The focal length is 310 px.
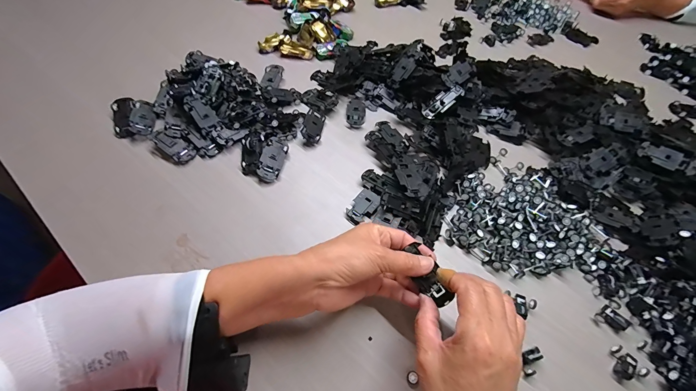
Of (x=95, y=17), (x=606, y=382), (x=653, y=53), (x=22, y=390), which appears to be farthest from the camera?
(x=95, y=17)

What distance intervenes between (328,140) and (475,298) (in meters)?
0.304

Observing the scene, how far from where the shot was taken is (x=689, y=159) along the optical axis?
1.332 feet

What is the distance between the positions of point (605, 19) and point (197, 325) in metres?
0.961

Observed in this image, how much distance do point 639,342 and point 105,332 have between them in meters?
0.508

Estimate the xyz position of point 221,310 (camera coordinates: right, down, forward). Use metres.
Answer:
(-0.105, 0.096, 0.255)

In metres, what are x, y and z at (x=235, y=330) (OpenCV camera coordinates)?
(-0.099, 0.118, 0.268)

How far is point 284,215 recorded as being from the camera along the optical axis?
413 mm

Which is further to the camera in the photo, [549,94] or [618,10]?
[618,10]

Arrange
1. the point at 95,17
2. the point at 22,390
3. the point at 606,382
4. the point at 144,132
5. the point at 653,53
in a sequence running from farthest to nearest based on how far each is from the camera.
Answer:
the point at 95,17, the point at 653,53, the point at 144,132, the point at 606,382, the point at 22,390

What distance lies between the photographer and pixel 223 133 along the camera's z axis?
431mm

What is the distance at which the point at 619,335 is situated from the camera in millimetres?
330

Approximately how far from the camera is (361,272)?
0.267 m

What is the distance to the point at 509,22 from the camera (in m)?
0.651

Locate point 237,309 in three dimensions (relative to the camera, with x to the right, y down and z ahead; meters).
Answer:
(-0.093, 0.096, 0.257)

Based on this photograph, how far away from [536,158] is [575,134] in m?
0.065

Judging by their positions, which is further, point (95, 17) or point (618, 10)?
point (95, 17)

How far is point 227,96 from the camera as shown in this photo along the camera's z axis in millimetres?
460

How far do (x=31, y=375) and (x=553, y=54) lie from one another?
83.7 cm

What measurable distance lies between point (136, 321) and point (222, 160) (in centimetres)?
24.1

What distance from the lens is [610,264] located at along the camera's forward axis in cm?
36.1

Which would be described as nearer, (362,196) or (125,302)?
(125,302)

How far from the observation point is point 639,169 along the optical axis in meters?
0.422
